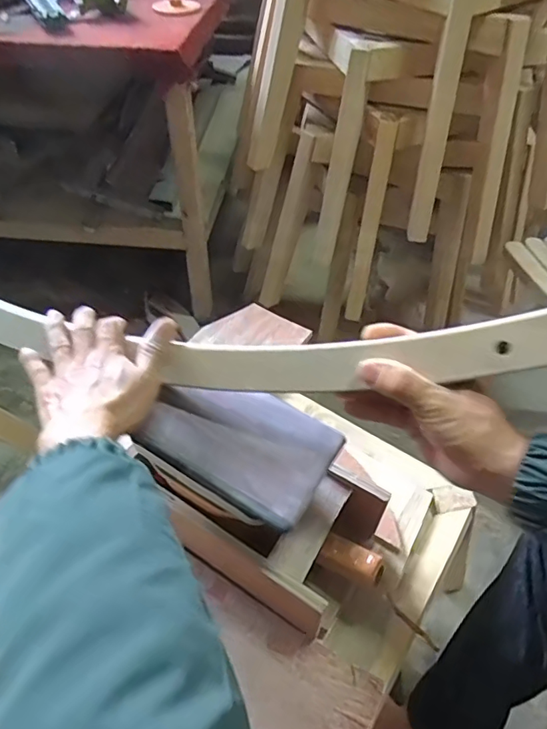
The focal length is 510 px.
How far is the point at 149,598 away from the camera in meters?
0.25

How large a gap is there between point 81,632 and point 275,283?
1.04 meters

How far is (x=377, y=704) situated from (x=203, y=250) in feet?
3.12

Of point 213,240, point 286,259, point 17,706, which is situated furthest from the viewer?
point 213,240

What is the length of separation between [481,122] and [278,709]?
981mm

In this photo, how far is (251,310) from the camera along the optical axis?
840 mm

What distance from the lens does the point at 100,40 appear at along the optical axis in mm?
860

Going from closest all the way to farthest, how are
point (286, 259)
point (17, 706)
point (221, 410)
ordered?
point (17, 706) → point (221, 410) → point (286, 259)

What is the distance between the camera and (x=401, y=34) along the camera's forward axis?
0.85 m

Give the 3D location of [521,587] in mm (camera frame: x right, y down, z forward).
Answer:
(306, 275, 626)

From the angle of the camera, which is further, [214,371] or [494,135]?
[494,135]

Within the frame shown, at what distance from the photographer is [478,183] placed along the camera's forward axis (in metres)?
0.99

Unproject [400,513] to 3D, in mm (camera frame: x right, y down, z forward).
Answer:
(160, 187, 636)

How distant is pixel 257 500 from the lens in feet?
1.42

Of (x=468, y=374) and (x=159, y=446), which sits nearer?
(x=468, y=374)

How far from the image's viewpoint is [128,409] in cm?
41.2

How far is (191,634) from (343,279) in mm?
1002

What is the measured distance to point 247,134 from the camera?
38.71 inches

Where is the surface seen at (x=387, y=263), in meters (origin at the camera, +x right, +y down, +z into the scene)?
(0.347, -0.308, 1.541)

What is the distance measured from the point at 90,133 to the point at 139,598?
5.033 feet

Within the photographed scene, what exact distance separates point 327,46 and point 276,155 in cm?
20.8

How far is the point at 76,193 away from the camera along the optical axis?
116.1 cm

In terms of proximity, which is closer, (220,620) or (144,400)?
(144,400)
